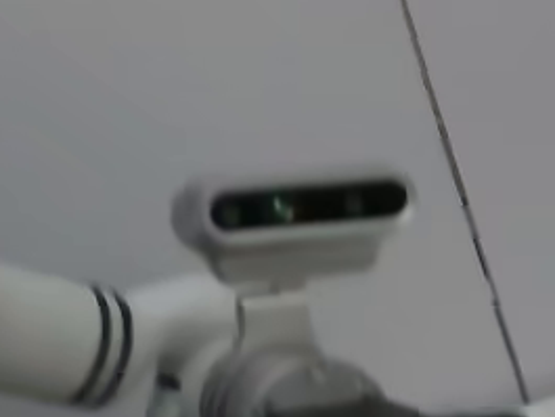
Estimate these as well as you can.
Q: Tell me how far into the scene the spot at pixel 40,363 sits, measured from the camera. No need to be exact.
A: 60 centimeters.
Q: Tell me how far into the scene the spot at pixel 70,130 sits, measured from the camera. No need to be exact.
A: 79 centimeters.
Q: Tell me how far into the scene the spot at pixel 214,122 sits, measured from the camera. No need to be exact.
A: 80 centimeters.
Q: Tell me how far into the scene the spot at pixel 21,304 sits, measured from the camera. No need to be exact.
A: 59 centimeters.
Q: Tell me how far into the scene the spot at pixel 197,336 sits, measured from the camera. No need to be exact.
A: 63 centimeters.
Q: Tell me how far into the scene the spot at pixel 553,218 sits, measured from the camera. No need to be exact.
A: 85 centimeters.
